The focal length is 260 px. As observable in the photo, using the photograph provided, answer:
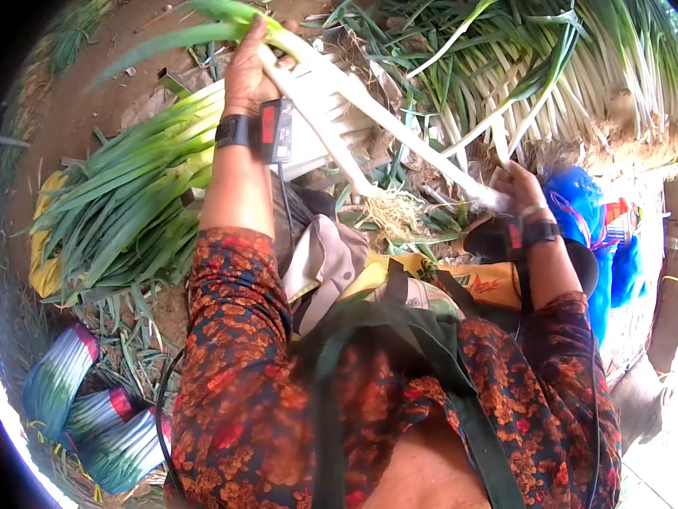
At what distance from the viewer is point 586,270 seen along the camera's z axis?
0.292 m

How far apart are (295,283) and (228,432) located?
0.758 feet

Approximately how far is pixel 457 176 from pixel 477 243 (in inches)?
14.41

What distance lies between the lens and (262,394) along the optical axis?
0.527 feet

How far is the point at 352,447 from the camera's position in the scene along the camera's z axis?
0.139 metres

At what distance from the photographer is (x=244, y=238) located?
0.846 ft

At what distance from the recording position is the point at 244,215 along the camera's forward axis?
26.0cm

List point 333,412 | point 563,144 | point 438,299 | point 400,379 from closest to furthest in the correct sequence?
point 333,412
point 400,379
point 438,299
point 563,144

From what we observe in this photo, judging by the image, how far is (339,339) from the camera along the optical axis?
8.55 inches

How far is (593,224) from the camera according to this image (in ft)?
1.627

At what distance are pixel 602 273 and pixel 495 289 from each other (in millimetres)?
557

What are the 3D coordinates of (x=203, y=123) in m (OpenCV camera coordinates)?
(-0.261, -0.244, 0.399)

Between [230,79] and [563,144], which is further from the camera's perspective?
[563,144]

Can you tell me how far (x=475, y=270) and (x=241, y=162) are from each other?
46.6cm

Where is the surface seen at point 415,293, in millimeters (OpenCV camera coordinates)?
(113, 58, 375)

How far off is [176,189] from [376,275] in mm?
376

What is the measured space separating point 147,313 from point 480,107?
1190mm

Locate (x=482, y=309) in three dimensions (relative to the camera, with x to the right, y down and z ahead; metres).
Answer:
(0.232, 0.090, 0.371)

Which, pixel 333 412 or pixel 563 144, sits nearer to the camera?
pixel 333 412

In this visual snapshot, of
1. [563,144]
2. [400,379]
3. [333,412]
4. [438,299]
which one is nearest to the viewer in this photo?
[333,412]

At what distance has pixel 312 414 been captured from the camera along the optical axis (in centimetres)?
16.9

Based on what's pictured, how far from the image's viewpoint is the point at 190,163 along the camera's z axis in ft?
1.267
